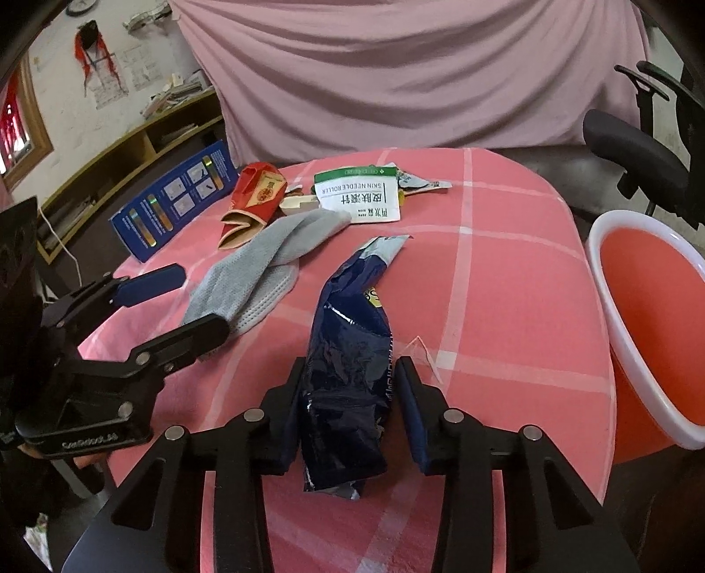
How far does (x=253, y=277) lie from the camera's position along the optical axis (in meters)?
0.13

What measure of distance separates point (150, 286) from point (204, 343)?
8.4cm

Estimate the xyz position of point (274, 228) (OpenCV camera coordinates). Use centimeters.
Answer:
(-4.3, -3.7, 14.6)

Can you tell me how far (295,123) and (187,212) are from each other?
852mm

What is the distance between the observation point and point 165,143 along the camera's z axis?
0.72 meters

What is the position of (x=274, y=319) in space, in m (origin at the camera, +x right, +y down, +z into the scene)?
(-0.043, 0.014, 0.148)

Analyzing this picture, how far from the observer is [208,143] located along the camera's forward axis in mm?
1132

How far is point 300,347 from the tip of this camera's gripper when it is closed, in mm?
28

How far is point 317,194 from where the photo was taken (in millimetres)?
221

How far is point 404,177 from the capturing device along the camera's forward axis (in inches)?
9.86

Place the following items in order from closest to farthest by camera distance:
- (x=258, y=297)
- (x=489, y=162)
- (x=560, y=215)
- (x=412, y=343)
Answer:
1. (x=412, y=343)
2. (x=258, y=297)
3. (x=560, y=215)
4. (x=489, y=162)

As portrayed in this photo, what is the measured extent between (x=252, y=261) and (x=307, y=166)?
26.1 cm

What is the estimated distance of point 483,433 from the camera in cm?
6.2

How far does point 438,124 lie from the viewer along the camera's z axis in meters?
0.79

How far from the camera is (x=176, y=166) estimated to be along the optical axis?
0.26 m

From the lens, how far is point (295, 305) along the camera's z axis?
0.15m

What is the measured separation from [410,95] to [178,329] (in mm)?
994

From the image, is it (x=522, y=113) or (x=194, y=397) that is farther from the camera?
(x=522, y=113)

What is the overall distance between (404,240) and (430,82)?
887 mm

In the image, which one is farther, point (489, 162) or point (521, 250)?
point (489, 162)

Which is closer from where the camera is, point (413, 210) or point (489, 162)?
point (413, 210)

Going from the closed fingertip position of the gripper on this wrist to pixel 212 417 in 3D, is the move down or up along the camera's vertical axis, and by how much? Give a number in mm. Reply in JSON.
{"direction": "down", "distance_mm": 27}

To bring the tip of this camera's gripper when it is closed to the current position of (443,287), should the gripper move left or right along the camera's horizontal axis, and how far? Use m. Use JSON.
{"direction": "right", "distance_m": 0.051}

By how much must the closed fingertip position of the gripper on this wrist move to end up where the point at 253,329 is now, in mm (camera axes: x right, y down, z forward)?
(-57, -16, 18)

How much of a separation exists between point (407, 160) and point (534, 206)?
0.16 metres

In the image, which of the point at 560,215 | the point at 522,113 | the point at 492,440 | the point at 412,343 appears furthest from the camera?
the point at 522,113

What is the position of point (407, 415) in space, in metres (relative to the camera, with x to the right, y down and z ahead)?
(0.020, 0.042, 0.085)
